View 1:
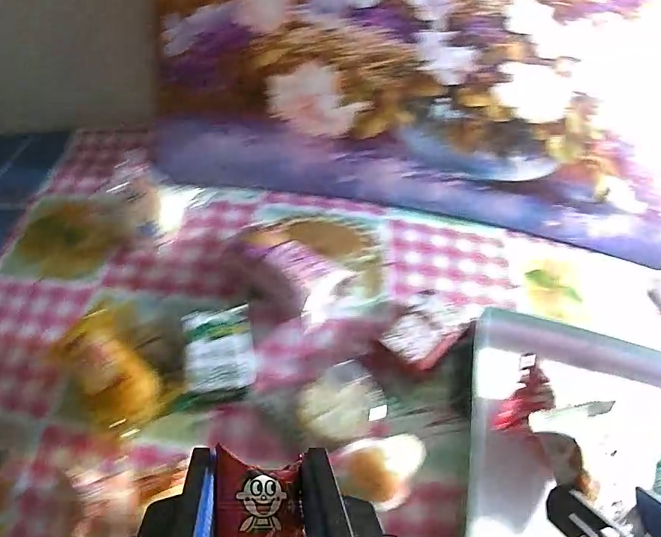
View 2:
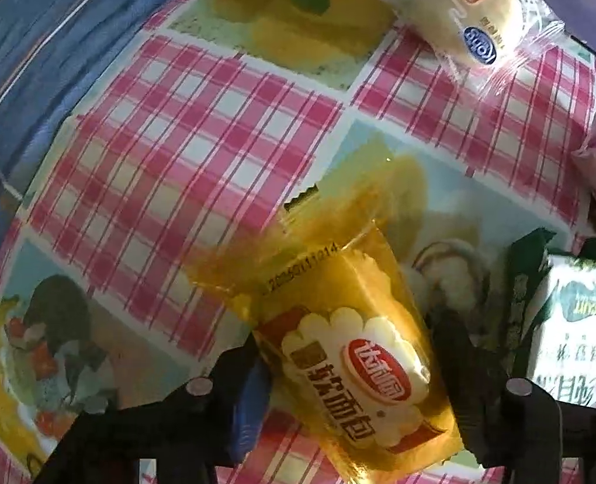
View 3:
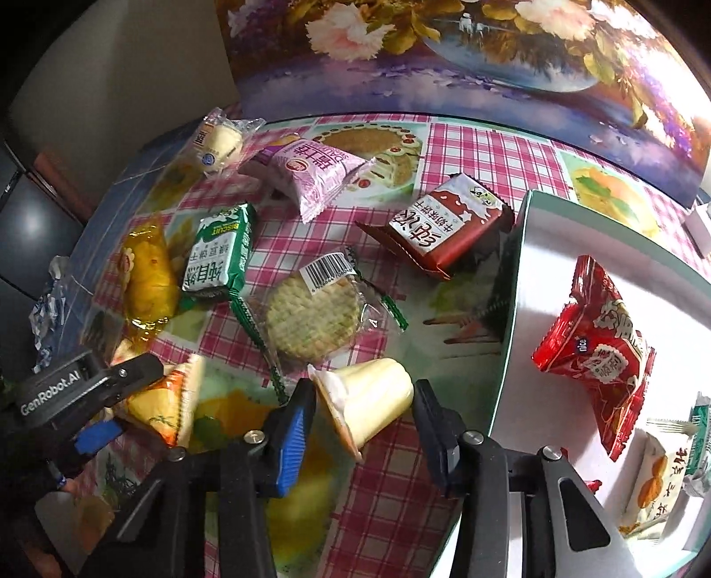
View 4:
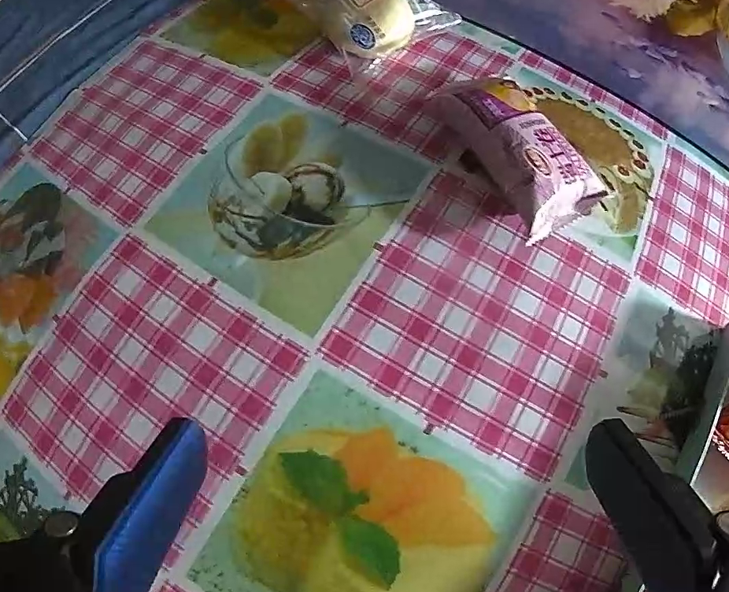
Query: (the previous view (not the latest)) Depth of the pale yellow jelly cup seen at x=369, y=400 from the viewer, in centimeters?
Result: 10.0 centimetres
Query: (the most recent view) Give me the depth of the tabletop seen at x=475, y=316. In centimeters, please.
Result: 22.5 centimetres
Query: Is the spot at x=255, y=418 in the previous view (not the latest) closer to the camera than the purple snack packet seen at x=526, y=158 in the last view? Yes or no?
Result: yes
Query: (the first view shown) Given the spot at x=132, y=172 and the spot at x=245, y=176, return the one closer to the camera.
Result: the spot at x=132, y=172
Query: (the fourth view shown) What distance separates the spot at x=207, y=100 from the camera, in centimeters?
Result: 27.8 centimetres
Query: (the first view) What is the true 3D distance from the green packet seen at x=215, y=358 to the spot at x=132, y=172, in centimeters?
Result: 20.0 centimetres
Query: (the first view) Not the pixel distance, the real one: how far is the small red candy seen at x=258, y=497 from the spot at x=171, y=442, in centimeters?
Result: 20.7 centimetres
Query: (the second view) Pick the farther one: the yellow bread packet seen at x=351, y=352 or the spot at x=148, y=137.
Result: the spot at x=148, y=137
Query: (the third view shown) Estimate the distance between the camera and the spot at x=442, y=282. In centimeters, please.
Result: 14.8 centimetres
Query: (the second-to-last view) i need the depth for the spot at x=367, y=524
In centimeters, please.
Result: 10.8 centimetres
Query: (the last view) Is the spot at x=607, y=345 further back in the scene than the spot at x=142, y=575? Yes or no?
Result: yes
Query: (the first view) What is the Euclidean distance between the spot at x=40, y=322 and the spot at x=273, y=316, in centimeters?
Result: 19.6 centimetres
